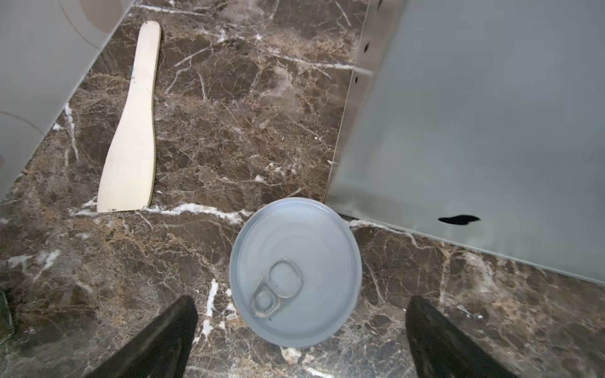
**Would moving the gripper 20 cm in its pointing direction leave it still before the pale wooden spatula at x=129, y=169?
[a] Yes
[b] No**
[b]

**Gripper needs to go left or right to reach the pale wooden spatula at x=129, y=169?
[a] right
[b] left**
[b]

